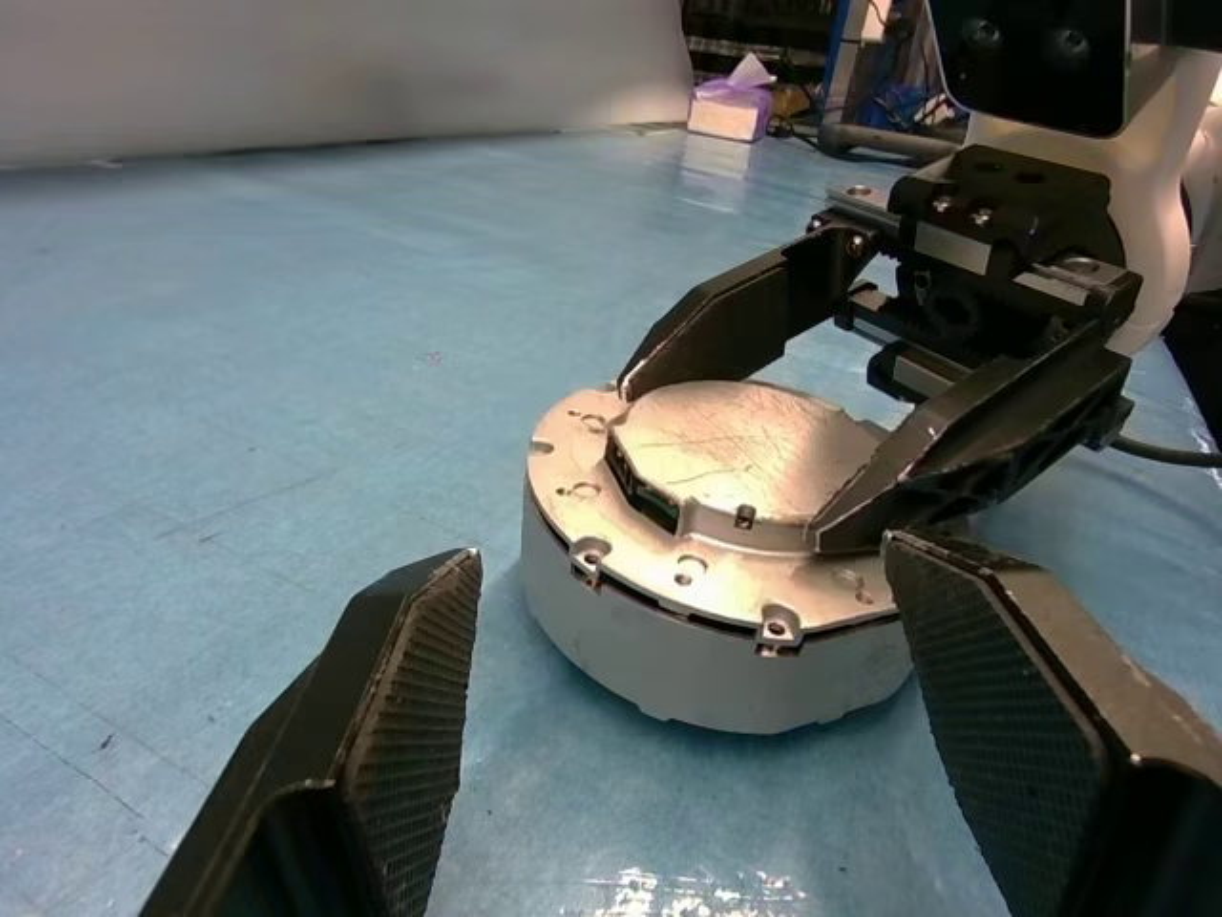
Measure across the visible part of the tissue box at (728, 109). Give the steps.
True size ≈ 10.8 cm
Endpoints: (691, 102), (770, 118)
Size in the image = √((770 − 691)² + (118 − 102)²) = 81 px
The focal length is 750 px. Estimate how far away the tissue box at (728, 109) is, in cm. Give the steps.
Depth = focal length × true size ÷ size in the image = 750 × 10.8 ÷ 81 = 100.0 cm
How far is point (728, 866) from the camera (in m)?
0.126
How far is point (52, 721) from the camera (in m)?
0.133
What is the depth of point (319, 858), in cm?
6.3
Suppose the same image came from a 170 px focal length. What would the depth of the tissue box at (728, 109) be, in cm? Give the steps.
Depth = focal length × true size ÷ size in the image = 170 × 10.8 ÷ 81 = 22.7 cm
